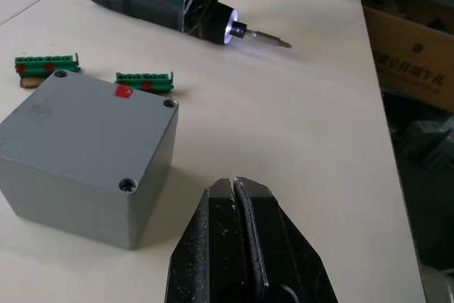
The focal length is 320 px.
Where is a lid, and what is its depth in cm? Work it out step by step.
Location: (78, 130)
Edges: (17, 107), (156, 149)
Apparent size = √((156 - 17)² + (149 - 107)²) = 145 px
Actual size ≈ 7.6 cm
Depth = focal length × actual size / apparent size = 320 × 7.6 / 145 = 16.8 cm
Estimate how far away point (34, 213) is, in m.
0.169
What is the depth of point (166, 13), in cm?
33.0
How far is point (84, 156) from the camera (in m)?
0.146
